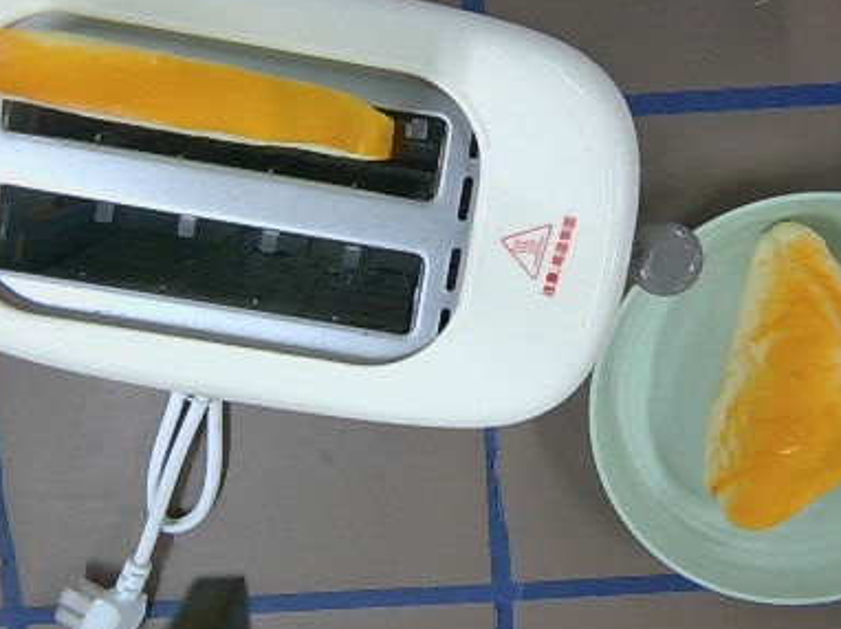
fingertip offset to the toaster @ (437, 287) - 2.5 centimeters to the left, 2.1 centimeters up, 15.3 centimeters forward
